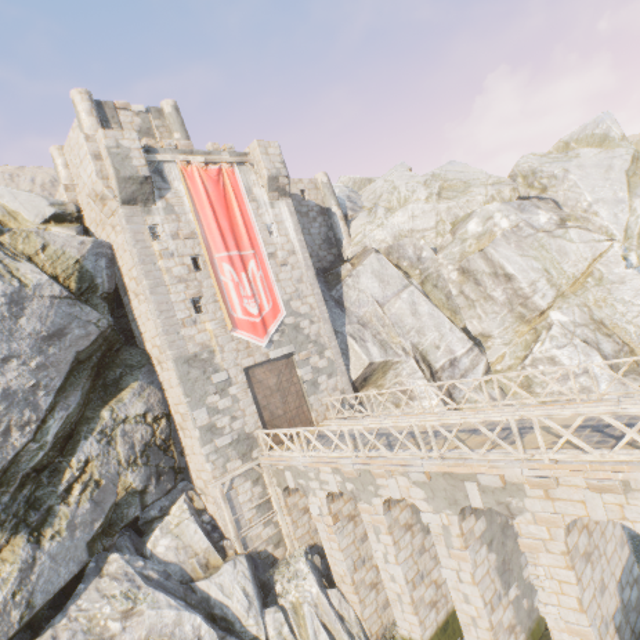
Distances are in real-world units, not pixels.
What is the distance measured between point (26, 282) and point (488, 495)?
16.8m

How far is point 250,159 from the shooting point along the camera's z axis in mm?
22969

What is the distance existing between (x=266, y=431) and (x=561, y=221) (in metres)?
22.0

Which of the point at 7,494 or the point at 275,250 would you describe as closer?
the point at 7,494

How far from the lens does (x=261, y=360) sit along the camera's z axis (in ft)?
68.6

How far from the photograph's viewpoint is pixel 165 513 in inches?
717

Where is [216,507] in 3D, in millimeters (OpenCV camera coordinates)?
(-4370, 7978, 18503)

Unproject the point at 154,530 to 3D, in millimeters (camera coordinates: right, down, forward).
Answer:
(-6627, 8439, 17554)

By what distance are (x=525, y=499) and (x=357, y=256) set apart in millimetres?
20989

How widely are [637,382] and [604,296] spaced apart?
500 cm

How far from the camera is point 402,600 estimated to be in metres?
15.1

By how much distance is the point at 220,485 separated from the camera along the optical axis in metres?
18.0

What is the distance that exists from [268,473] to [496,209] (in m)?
21.5

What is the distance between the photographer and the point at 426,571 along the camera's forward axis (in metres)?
15.6

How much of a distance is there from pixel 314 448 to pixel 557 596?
32.2 feet

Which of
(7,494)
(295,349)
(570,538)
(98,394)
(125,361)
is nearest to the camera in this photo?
(570,538)

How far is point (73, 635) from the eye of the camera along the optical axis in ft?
44.4

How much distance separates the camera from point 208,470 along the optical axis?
1821cm

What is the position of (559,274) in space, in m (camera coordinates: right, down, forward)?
(14.06, -2.65, 25.67)

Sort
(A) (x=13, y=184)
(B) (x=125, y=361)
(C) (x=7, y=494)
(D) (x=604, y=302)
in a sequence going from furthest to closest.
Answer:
(A) (x=13, y=184)
(D) (x=604, y=302)
(B) (x=125, y=361)
(C) (x=7, y=494)

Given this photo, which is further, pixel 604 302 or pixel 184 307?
pixel 604 302

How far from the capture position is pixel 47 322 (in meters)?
16.3

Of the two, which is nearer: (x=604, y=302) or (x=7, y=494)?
(x=7, y=494)
